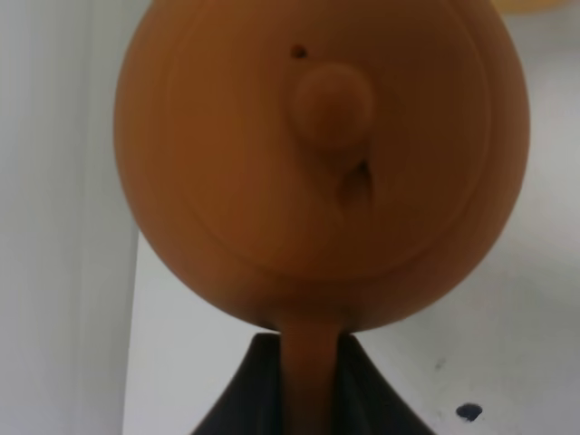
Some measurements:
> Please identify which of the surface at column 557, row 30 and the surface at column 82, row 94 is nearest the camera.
surface at column 557, row 30
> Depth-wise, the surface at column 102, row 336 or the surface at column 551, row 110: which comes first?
surface at column 551, row 110
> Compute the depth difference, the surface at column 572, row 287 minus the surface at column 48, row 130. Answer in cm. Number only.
-15.1
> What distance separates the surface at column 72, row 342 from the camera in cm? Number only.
36.3
